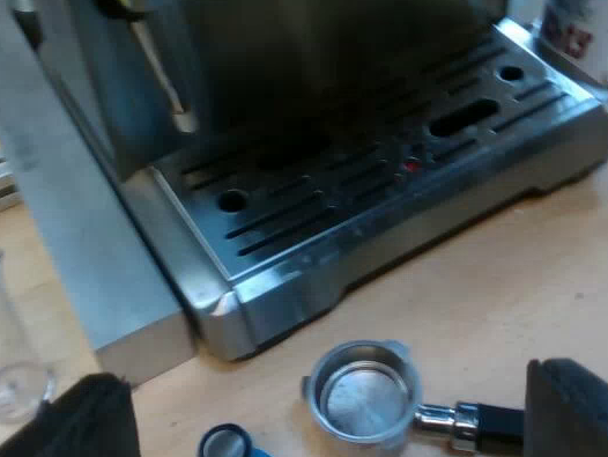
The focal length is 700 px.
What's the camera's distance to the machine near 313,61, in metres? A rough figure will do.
0.48 m

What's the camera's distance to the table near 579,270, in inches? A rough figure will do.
18 in

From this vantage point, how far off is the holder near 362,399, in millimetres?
380 mm

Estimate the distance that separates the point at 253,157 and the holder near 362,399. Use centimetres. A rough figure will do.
17 cm

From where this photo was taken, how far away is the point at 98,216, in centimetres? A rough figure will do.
43 cm

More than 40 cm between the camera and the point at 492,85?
Yep

